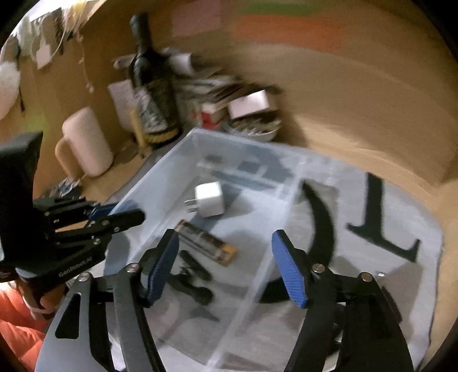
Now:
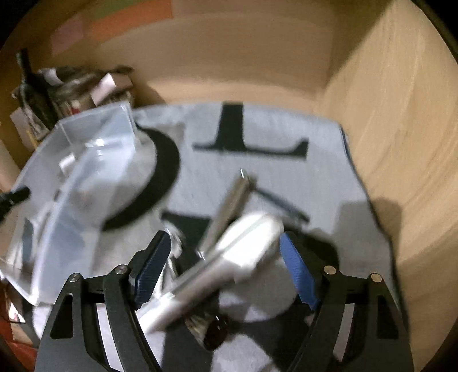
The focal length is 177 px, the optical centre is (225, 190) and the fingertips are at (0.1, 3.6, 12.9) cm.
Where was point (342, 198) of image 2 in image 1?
[421, 306]
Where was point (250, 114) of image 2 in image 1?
[387, 198]
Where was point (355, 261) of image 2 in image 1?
out of view
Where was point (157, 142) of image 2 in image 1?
[312, 205]
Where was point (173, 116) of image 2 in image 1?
[324, 173]
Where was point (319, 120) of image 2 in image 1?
[432, 224]
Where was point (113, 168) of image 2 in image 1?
[262, 218]
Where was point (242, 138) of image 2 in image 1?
[380, 227]
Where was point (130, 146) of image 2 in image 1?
[286, 197]
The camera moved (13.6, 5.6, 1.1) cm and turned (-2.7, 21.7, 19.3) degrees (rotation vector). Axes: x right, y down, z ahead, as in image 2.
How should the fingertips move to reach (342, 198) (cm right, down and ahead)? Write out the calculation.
Same point in image 1: (421, 306)
Lens distortion: too large to triangulate
Depth by eye ~ 18.8 cm
Right of the camera ~ 14.8 cm
Down from the camera ~ 1.1 cm
Offset = (right, down, depth) - fingertips = (14.8, 1.1, 18.8) - (0.1, 3.6, 12.9) = (14.7, -2.5, 5.9) cm
Would the fingertips close on that exact spot? no
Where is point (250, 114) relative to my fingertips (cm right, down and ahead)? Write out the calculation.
Same point in image 1: (387, 198)
Lens distortion: too large to triangulate
Depth by eye ~ 29.4 cm
Right of the camera ~ 4.5 cm
Down from the camera ~ -13.4 cm
Offset = (right, down, depth) - fingertips = (4.5, -13.4, 29.4) - (0.1, 3.6, 12.9) = (4.4, -17.0, 16.5) cm
Would the fingertips close on that exact spot? no
